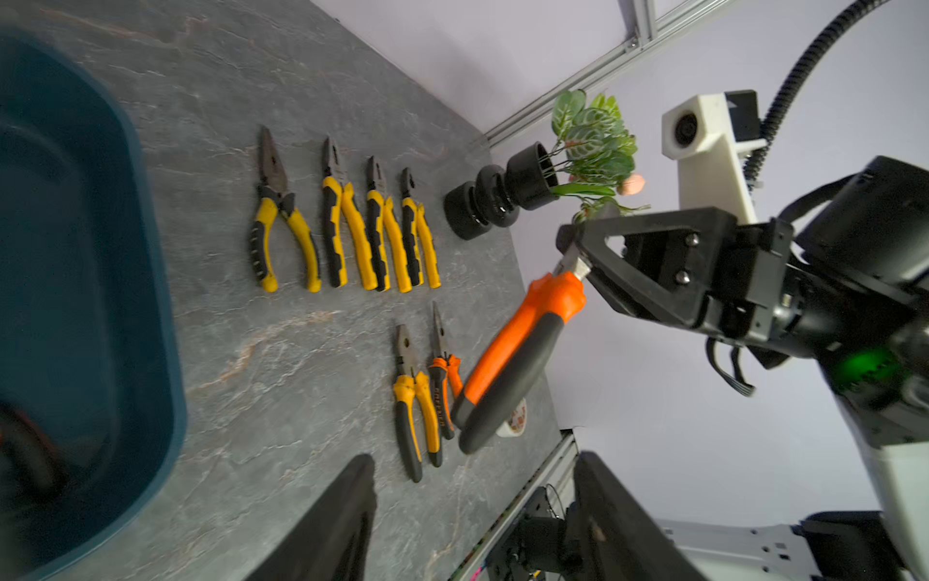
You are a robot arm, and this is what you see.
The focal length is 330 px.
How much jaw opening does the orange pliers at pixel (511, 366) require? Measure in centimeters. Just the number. 3.0
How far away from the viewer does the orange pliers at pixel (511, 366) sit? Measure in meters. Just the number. 0.168
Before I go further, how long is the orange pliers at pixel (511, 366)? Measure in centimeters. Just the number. 11.3
